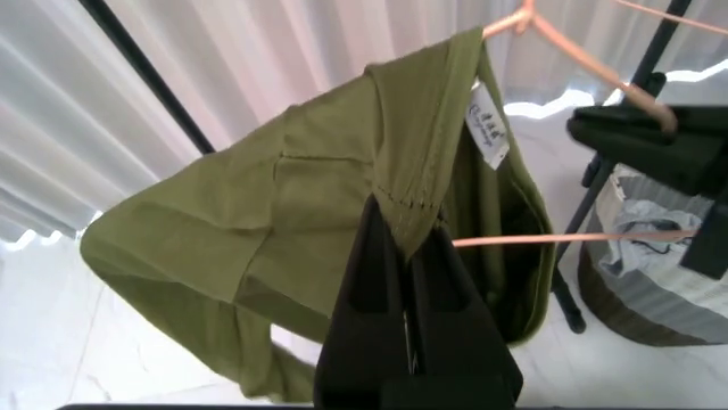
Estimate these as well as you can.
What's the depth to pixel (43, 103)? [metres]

1.192 metres.

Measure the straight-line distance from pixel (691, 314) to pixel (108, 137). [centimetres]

180.2 centimetres.

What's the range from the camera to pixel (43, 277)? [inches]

61.0 inches.

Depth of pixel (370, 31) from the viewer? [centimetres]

118.8 centimetres.

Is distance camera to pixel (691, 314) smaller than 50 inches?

Yes.

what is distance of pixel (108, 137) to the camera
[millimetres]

1335 millimetres.

